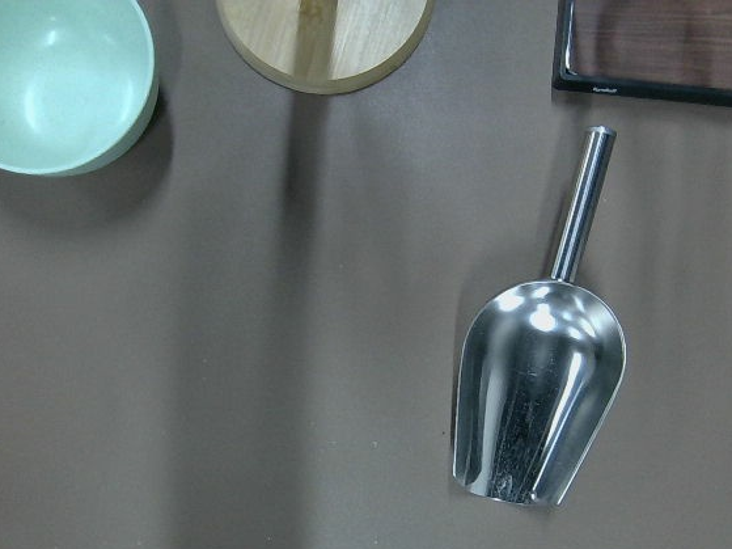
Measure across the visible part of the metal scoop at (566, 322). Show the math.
True size ≈ 8.2 cm
Opposite edges: (502, 292), (625, 351)
Size in pixels = √((625 − 502)² + (351 − 292)²) = 136 px
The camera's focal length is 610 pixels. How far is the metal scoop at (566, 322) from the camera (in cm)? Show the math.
Distance from the camera = focal length × true size ÷ size in pixels = 610 × 8.2 ÷ 136 = 36.8 cm
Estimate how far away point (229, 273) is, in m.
0.407
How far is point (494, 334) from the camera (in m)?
0.372
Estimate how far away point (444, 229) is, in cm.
40.9
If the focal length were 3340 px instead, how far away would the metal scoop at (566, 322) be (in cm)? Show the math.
Distance from the camera = focal length × true size ÷ size in pixels = 3340 × 8.2 ÷ 136 = 201.4 cm
